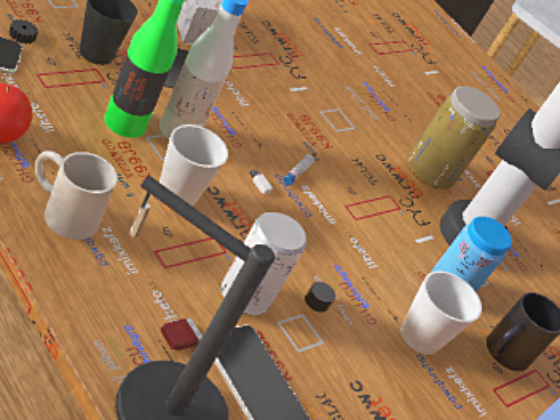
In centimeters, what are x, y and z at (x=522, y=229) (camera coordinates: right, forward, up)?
(38.6, 156.2, -3.0)

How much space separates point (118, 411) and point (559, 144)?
0.69 meters

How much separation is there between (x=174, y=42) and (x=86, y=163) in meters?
0.21

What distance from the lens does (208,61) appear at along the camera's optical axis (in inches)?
50.39

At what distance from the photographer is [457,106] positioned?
57.49 inches

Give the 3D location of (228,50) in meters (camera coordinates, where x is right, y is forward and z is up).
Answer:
(-0.067, 1.283, 0.209)

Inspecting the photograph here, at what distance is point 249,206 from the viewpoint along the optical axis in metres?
1.33

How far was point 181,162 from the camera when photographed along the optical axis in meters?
1.22

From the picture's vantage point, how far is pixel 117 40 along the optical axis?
1397 mm

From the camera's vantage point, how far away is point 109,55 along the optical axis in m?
1.42

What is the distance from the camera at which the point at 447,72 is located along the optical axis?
182.9 cm

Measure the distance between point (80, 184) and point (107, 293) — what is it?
0.486 ft

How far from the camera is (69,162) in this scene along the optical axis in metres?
1.15
